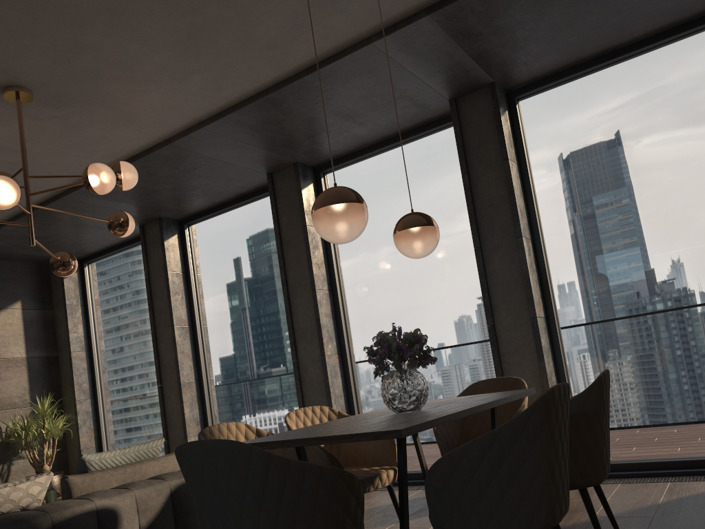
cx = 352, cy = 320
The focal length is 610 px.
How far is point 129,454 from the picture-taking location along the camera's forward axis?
10.9 ft

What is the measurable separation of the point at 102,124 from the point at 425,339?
314 centimetres

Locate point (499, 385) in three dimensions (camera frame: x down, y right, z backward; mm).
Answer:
(395, 893, -3693)

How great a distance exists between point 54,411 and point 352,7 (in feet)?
20.5

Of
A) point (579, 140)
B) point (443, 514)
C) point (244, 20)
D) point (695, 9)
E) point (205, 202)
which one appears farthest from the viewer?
point (205, 202)

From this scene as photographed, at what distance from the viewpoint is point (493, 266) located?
15.1 feet

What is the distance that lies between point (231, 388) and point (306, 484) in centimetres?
481

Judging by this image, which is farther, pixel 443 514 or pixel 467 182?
pixel 467 182

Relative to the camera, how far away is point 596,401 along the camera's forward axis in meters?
2.42

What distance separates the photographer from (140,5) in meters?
3.20

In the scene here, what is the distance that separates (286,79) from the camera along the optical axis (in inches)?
165

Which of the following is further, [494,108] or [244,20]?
[494,108]

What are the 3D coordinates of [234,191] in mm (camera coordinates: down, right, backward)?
(-1305, -1194, -6146)

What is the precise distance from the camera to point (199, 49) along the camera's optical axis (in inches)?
145

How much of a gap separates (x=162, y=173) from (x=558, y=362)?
372 centimetres

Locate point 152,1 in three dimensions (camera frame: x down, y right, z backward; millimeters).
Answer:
(-1671, -1050, -3191)

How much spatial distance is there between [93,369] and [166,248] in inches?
85.6

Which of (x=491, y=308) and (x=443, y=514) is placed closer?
(x=443, y=514)

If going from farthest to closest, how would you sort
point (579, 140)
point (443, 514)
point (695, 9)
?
point (579, 140), point (695, 9), point (443, 514)

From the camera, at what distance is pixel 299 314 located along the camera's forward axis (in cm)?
562

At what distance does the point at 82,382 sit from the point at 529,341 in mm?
5658

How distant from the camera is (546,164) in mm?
4660

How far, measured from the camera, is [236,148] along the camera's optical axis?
510cm
